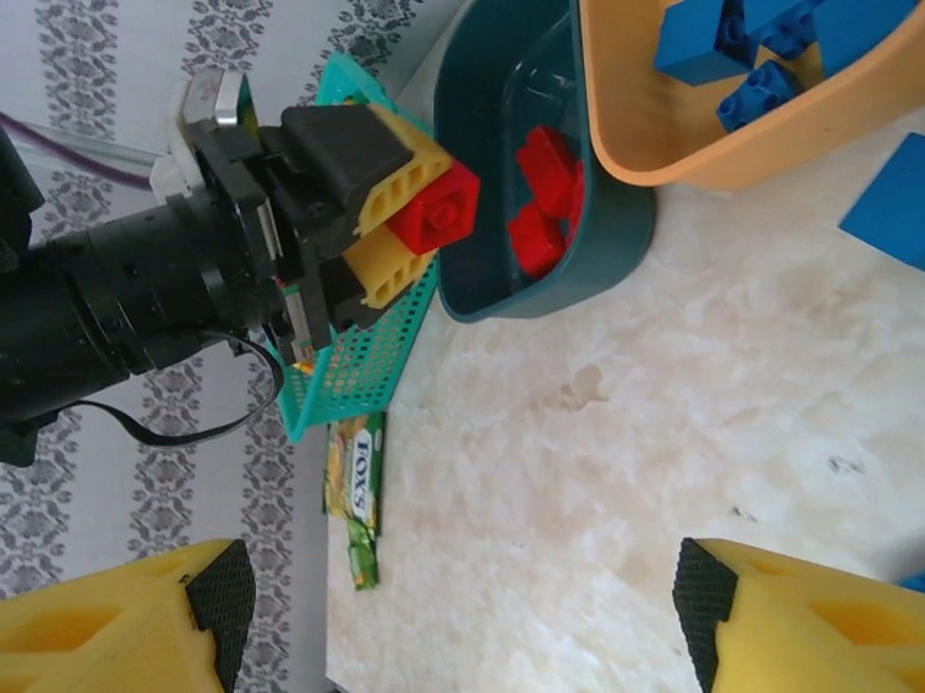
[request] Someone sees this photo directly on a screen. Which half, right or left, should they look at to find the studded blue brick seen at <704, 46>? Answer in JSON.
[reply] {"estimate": "right"}
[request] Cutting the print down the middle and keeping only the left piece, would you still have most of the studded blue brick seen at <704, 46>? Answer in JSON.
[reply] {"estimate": "no"}
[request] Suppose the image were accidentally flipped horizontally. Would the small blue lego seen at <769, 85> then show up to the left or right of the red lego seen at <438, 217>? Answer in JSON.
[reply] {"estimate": "left"}
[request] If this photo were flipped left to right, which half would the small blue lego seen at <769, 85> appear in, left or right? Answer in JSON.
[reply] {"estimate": "left"}
